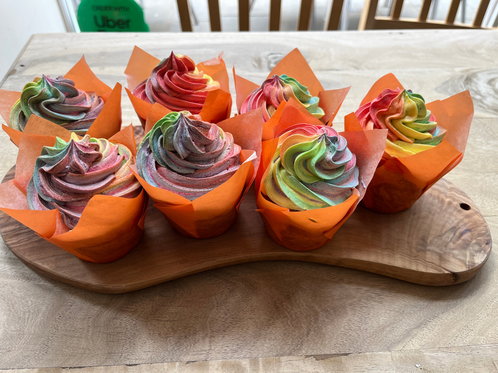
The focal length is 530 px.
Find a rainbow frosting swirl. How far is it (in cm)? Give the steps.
Position in the image: (80, 175)
Endpoints: (27, 190), (133, 160)
Apparent span = sqrt((133 - 27)^2 + (190 - 160)^2) = 110 px
Real span: about 7.4 cm
Depth = focal length * real span / apparent span = 530 * 7.4 / 110 = 35.7 cm
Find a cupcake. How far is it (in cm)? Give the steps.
Position in the image: (312, 177)
Endpoints: (279, 244), (334, 131)
Apparent span = sqrt((334 - 279)^2 + (244 - 131)^2) = 126 px
Real span: about 8.7 cm
Depth = focal length * real span / apparent span = 530 * 8.7 / 126 = 36.6 cm
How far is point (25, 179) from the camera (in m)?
0.377
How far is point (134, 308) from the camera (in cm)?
37.1
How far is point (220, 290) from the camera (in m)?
0.381
